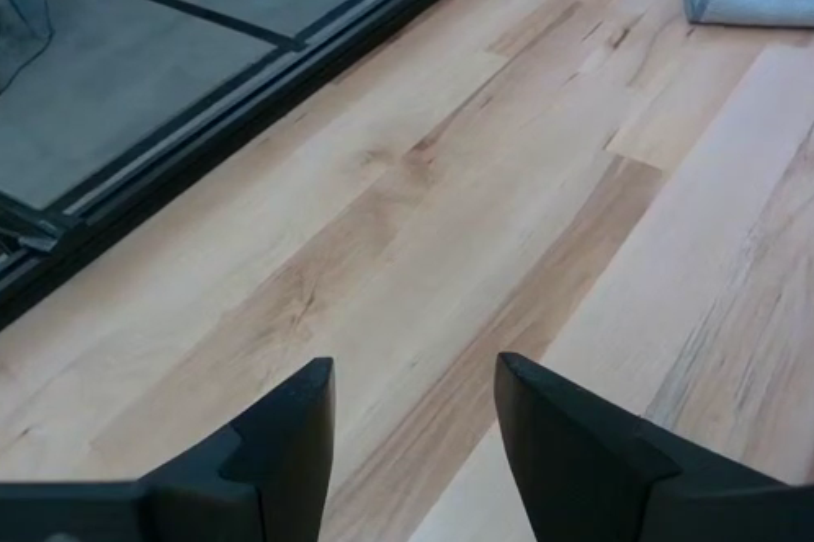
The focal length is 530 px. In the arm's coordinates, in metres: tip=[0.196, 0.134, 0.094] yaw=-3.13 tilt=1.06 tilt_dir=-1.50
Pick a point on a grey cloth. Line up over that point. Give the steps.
Grey cloth: pixel (780, 12)
Spot straight below the gripper: (424, 530)
Gap right in the picture ≈ 0.251 m
Gap up in the picture ≈ 0.297 m
Picture right, in the arm's axes = (cos(yaw), sin(yaw)) = (cos(-3.13), sin(-3.13)) = (-1.000, -0.012)
Picture up, in the arm's axes = (-sin(yaw), cos(yaw)) = (0.012, -1.000)
Move = gap right × picture right + gap up × picture up = 0.251 × (-1.000, -0.012) + 0.297 × (0.012, -1.000) = (-0.247, -0.300) m
New position = tip + move = (0.196, 0.134) + (-0.247, -0.300) = (-0.051, -0.166) m
Distance to move = √((-0.247)² + (-0.300)²) = 0.389 m
Lined up before moving (within 0.02 m)? 0.389 ≥ 0.02, so no
